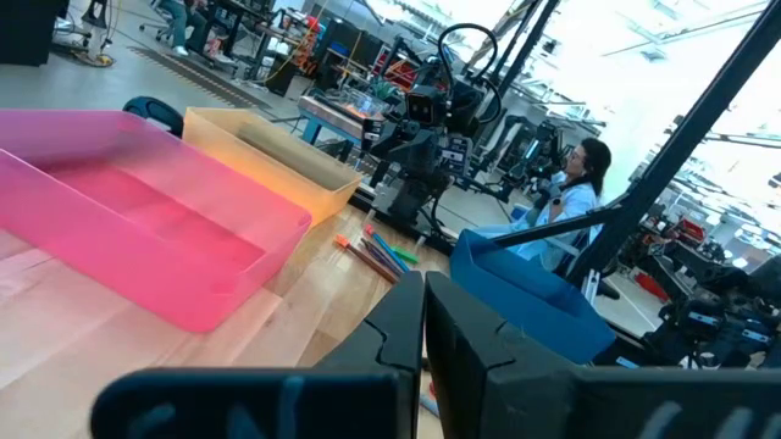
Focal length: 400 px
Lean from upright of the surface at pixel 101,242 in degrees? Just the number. 7
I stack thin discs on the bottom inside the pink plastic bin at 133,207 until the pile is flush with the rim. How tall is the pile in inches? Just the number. 2.5
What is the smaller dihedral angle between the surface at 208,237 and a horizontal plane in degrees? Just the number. 1
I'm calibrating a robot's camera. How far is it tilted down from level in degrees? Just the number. 17
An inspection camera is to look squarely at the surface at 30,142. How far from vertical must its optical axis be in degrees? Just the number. 89
